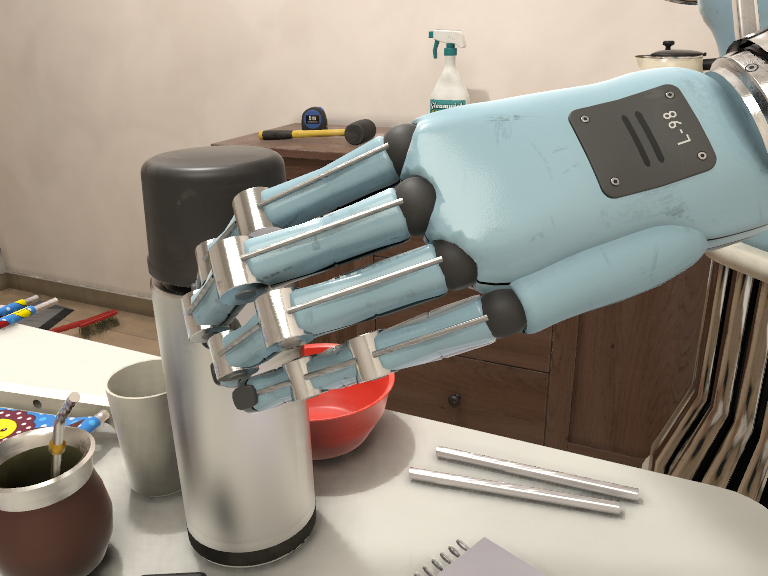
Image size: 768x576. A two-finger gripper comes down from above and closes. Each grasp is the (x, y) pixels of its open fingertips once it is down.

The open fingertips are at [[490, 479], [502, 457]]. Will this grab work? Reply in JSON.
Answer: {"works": true}

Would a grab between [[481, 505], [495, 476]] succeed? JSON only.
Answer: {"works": true}

